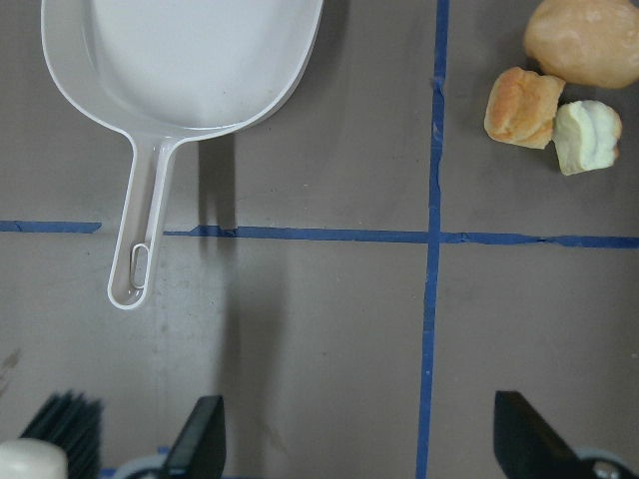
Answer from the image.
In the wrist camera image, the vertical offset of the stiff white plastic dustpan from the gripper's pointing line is 15.8 centimeters up.
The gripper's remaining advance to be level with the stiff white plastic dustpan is 20.0 centimeters.
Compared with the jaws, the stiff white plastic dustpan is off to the left.
